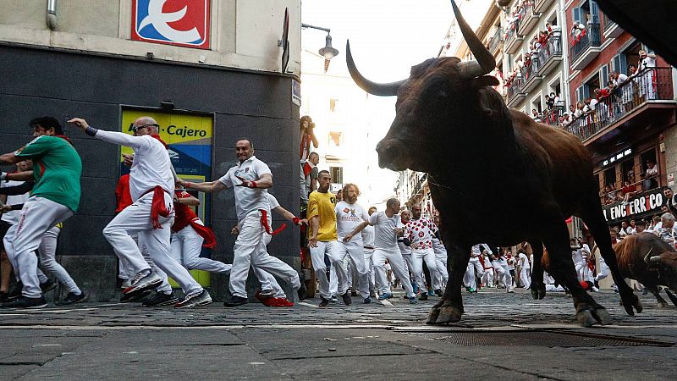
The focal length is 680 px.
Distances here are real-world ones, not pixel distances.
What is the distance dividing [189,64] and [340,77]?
177 feet

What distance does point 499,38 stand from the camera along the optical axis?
153 ft

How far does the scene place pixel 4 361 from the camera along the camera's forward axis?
2684mm

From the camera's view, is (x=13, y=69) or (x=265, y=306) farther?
(x=13, y=69)

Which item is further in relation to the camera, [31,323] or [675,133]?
[675,133]

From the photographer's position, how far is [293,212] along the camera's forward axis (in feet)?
38.2

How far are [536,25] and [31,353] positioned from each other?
40.2m

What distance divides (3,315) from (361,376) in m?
5.17

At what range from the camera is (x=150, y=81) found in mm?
11133

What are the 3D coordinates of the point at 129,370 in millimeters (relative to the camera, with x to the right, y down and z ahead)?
(-739, 634, 2402)

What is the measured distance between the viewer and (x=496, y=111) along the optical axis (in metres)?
4.86

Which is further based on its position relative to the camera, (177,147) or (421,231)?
(421,231)

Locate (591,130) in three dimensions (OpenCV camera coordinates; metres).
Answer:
(10.99, -2.59, 29.62)

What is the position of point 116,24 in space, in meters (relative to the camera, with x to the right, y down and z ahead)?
(-3.59, -2.69, 11.02)

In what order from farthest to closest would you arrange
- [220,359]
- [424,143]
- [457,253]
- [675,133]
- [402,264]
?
[675,133] > [402,264] > [457,253] > [424,143] > [220,359]

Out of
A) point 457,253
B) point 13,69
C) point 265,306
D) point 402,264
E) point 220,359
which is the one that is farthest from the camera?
point 402,264

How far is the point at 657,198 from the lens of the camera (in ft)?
79.4

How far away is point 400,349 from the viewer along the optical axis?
2945mm

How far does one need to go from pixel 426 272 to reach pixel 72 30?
8.89 m

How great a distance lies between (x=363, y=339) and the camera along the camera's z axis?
355 centimetres

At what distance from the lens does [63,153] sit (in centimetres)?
825

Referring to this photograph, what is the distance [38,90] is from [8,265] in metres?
3.05

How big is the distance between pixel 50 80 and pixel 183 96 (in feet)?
6.69
